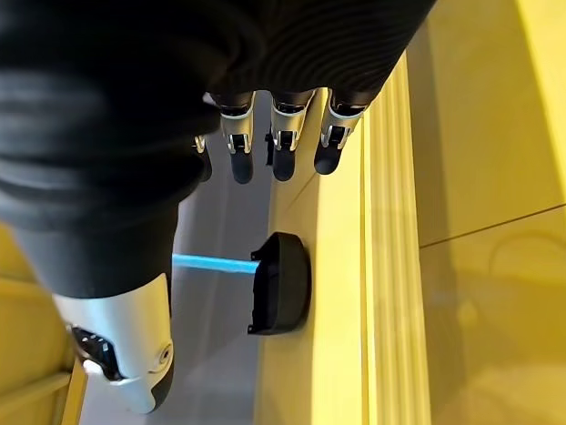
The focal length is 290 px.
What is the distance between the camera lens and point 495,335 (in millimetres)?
451

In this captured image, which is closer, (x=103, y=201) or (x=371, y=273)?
(x=103, y=201)

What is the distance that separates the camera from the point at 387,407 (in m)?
0.18

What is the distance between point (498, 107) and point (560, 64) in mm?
98

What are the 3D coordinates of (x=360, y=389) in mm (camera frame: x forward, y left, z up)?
(190, -52, -119)

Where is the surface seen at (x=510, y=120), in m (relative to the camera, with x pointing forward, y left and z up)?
(0.475, -0.357, 0.144)

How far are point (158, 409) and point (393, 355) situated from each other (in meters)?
0.90

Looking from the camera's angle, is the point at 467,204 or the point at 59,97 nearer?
the point at 59,97

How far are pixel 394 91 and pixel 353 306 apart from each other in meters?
0.18

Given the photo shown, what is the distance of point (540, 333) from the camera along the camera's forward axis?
15.31 inches

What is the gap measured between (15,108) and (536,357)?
1.840 ft

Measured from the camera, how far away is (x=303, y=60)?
0.08 metres

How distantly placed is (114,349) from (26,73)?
6.2cm

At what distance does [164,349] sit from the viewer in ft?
0.26

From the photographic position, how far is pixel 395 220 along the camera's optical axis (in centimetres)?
21.8

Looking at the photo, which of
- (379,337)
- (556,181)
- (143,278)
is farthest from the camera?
(556,181)

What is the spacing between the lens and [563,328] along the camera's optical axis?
0.36m

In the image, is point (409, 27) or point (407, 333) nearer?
point (409, 27)

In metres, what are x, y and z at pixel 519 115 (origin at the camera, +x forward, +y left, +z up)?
(0.461, -0.360, 0.148)

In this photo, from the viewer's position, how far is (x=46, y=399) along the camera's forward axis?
0.47 metres

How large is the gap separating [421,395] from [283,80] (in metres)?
0.20

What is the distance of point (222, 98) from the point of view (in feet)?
0.44

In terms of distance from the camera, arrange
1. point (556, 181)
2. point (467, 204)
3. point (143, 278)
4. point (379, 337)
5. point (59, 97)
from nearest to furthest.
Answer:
point (59, 97) < point (143, 278) < point (379, 337) < point (556, 181) < point (467, 204)
